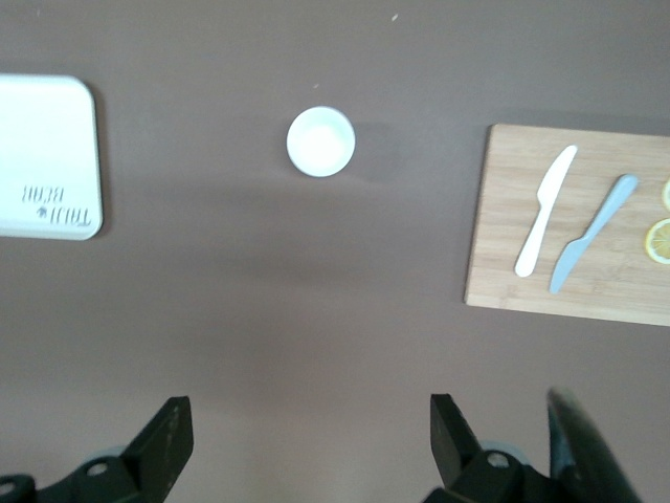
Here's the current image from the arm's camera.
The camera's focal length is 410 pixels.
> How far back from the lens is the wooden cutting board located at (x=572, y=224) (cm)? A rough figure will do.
52
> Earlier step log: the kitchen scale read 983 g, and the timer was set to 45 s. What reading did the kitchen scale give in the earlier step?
The kitchen scale read 983 g.
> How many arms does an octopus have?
An octopus has eight arms.
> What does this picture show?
It shows a view past black gripper parts of a tabletop with a wooden board, knives, citrus slices and a couple of white items.
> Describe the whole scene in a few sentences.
A plain grey-brown surface holds a small round white item, a white object with rounded corners and printed lettering, and a wooden board. Two knives, one white and one pale blue, lie on the board near some yellow citrus slices. Black gripper parts reach in from the bottom edge.
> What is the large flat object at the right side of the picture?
It is a wooden cutting board.
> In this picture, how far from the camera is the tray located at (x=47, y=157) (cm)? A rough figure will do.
57
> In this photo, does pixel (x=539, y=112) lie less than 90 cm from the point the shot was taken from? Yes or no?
Yes
